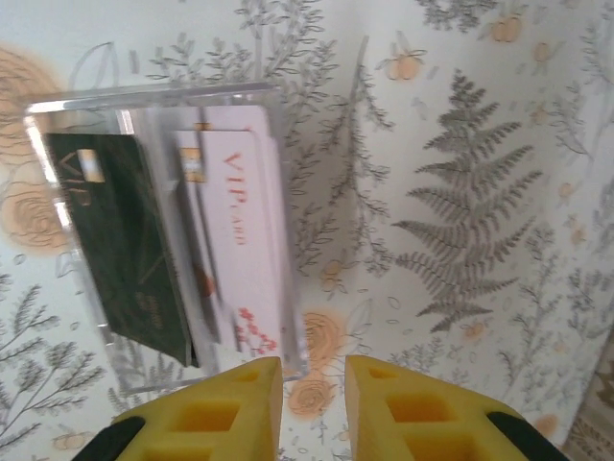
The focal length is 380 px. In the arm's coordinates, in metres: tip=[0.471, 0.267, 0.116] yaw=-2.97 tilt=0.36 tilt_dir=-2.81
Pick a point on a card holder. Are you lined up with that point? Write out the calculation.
Card holder: at (171, 326)
Going straight down, the gripper lands at: (275, 301)
Gap right in the picture: about -0.034 m
Gap up in the picture: about -0.015 m
Picture right, in the arm's axes = (cos(yaw), sin(yaw)) = (cos(-2.97), sin(-2.97)) = (-0.985, -0.171)
Picture up, in the arm's axes = (-sin(yaw), cos(yaw)) = (0.171, -0.985)
Move = gap right * picture right + gap up * picture up = -0.034 * (-0.985, -0.171) + (-0.015) * (0.171, -0.985) = (0.031, 0.021) m
Goal = tip + move = (0.471, 0.267) + (0.031, 0.021) = (0.502, 0.288) m
Distance to move = sqrt(0.031^2 + 0.021^2) = 0.037 m
Lined up (within 0.02 m)? 0.037 >= 0.02, so no
